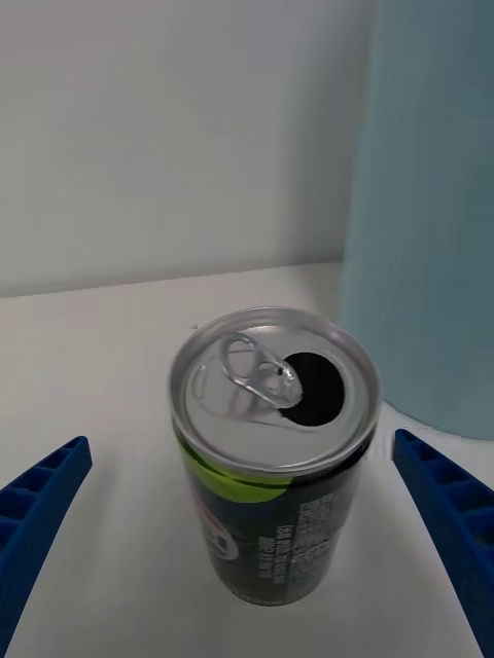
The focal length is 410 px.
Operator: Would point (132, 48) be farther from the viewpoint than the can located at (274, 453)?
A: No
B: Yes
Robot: B: Yes
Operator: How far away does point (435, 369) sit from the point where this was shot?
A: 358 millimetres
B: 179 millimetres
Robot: B: 179 millimetres
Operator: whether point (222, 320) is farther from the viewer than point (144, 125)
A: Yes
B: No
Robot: B: No
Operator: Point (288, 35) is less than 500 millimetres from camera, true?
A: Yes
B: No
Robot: A: Yes
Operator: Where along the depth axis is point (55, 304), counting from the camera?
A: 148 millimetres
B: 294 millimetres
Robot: B: 294 millimetres
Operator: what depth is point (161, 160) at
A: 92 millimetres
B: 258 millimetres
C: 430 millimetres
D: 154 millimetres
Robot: B: 258 millimetres
